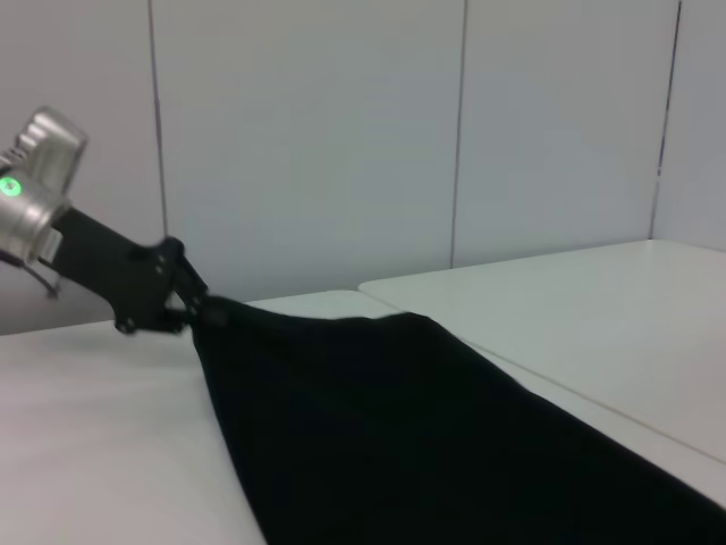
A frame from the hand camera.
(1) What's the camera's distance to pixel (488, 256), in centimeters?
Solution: 96.8
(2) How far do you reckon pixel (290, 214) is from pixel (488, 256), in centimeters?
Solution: 30.7
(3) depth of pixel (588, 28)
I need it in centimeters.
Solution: 94.2
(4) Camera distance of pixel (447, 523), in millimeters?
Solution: 378
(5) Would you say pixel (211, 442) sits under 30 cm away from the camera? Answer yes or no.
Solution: no
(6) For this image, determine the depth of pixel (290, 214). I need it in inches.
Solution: 31.9
